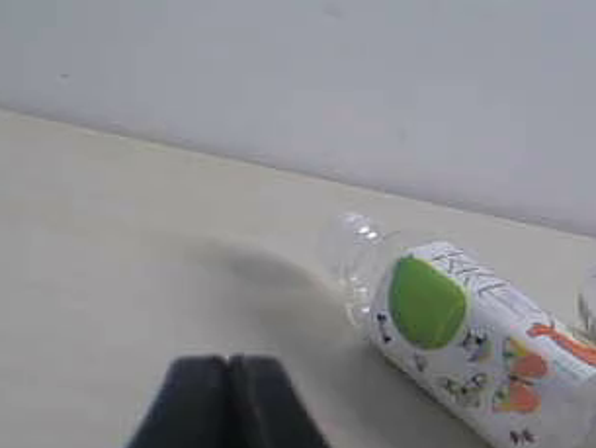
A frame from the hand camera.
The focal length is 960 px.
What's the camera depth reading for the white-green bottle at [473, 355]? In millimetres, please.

It's 474 mm away.

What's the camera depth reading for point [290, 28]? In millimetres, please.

It's 690 mm away.

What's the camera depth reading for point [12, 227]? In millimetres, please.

It's 555 mm away.

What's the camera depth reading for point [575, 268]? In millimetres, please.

It's 724 mm away.

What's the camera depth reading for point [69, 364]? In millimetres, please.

It's 463 mm away.

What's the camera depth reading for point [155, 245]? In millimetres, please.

It's 583 mm away.

